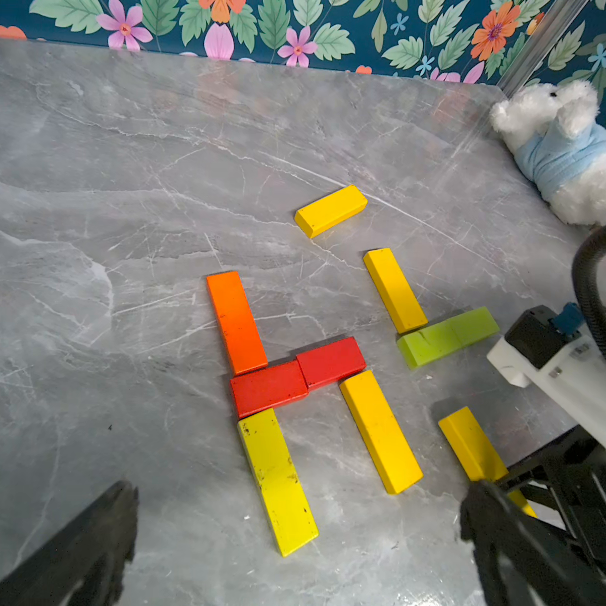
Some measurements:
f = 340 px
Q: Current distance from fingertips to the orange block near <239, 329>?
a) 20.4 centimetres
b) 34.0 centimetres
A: a
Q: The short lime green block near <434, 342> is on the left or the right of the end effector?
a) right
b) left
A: a
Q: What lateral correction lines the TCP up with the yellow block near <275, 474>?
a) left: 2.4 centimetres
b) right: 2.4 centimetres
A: a
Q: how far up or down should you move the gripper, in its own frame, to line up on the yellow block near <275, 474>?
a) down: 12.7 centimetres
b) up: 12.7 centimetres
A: a
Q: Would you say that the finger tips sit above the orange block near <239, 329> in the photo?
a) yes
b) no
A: b
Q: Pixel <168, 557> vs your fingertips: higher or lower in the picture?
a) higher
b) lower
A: b
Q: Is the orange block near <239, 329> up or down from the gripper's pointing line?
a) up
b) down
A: b
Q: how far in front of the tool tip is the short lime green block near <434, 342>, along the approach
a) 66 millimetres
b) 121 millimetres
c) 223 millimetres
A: c
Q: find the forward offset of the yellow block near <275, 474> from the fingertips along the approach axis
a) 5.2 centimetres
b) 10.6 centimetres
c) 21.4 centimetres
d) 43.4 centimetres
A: b
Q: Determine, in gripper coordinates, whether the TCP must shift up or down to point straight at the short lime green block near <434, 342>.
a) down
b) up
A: a
